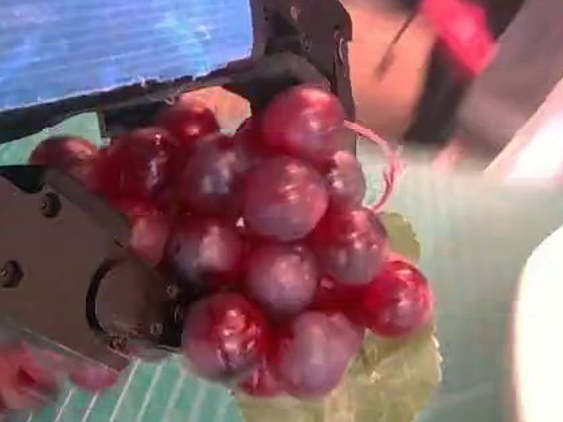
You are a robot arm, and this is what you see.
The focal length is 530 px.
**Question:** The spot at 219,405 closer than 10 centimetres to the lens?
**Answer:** no

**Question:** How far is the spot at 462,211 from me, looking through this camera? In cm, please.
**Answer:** 33.2 centimetres

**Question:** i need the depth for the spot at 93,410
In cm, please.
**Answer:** 20.3 centimetres

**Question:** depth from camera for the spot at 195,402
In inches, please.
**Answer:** 8.3 inches

